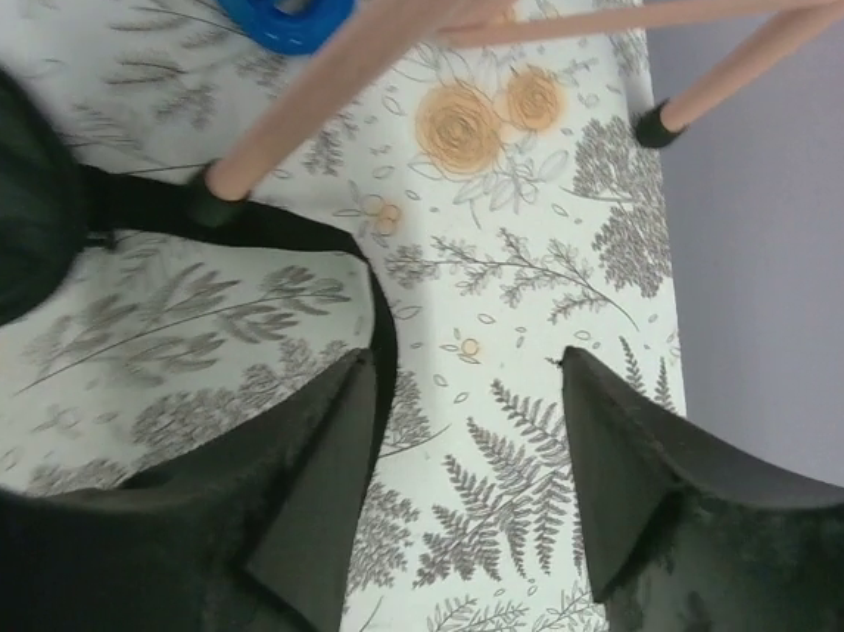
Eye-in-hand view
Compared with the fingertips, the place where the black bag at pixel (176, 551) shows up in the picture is lower.
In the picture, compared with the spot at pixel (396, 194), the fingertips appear lower.
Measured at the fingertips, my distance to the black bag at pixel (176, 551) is 4.0 in.
